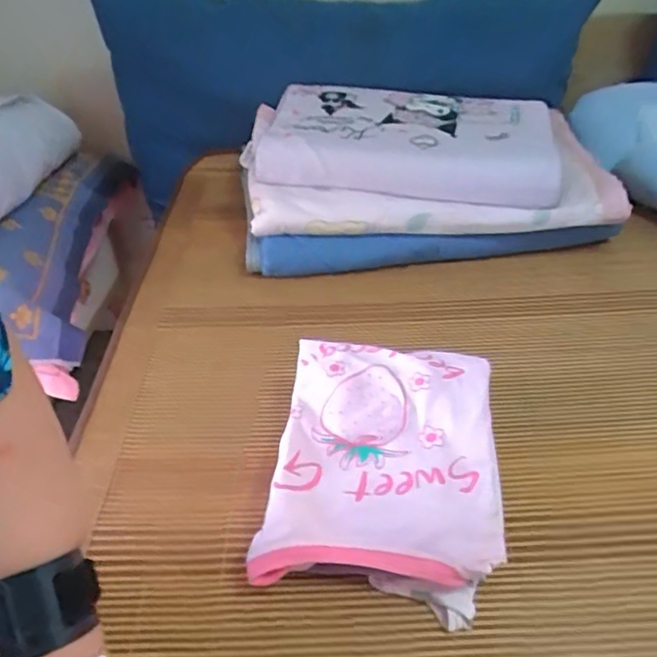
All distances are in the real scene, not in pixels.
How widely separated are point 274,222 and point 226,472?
1.198 feet

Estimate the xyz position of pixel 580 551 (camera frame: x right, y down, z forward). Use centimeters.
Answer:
(21.1, 18.6, 49.1)

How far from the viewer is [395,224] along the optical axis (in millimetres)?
804

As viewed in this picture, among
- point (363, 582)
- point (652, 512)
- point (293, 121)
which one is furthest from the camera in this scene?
point (293, 121)

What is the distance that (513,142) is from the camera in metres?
0.82

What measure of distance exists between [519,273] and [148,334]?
50.2 cm

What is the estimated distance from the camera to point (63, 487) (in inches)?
11.04

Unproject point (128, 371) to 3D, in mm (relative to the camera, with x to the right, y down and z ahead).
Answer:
(-234, 50, 688)

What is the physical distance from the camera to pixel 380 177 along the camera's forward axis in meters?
0.79

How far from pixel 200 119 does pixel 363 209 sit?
0.52 m

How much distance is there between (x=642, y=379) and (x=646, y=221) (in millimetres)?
359

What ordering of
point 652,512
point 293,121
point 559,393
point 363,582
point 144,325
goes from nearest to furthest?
point 363,582 < point 652,512 < point 559,393 < point 144,325 < point 293,121

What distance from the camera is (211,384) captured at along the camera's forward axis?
674 mm

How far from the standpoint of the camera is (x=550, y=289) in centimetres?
77.5

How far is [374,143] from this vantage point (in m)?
0.83

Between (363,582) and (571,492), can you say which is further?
(571,492)

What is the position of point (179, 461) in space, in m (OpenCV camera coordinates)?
(-0.146, 0.130, 0.578)

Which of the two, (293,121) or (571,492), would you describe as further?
(293,121)

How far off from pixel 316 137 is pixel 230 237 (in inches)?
8.27

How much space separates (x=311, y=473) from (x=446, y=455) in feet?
0.39

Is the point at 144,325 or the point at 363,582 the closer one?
the point at 363,582

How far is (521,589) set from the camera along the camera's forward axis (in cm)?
46.6

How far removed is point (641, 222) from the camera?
88.6cm
